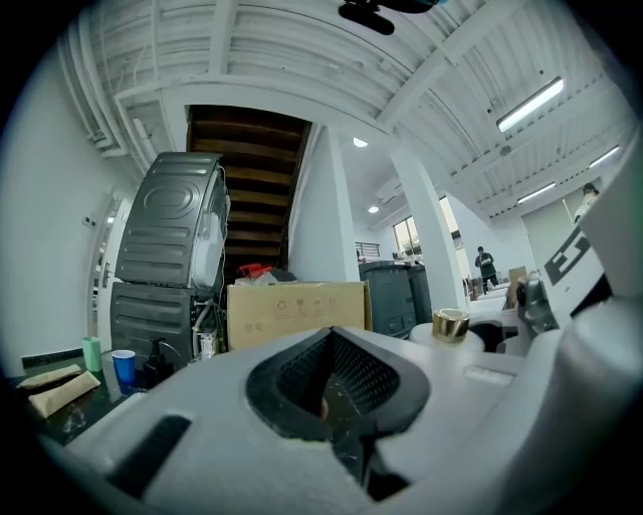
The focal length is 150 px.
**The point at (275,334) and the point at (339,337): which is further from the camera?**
The point at (275,334)

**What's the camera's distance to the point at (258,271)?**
Approximately 67 cm

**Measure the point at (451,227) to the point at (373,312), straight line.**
Approximately 681 cm

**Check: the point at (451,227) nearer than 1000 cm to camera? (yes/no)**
Yes

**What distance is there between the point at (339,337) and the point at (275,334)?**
Approximately 43 cm

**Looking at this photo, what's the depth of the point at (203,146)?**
Approximately 110 cm

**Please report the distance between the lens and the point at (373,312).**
Approximately 101 cm

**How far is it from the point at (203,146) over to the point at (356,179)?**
Approximately 495 cm

